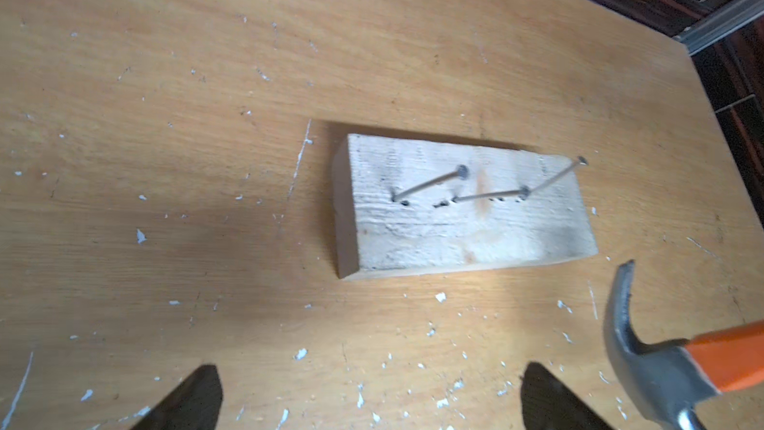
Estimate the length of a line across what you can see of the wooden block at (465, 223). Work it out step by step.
Physical size ≈ 8.1 cm
Opposite edges: (460, 144), (468, 270)
Size in the image = sqrt((468 - 460)^2 + (270 - 144)^2) = 126 px
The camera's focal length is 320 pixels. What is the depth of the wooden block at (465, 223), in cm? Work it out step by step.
Distance = focal length * physical size / size in the image = 320 * 8.1 / 126 = 20.6 cm
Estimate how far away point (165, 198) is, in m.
0.185
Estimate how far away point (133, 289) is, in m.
0.167
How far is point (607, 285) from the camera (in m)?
0.299
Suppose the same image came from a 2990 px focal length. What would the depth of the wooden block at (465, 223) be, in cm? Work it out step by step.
Distance = focal length * physical size / size in the image = 2990 * 8.1 / 126 = 192.2 cm
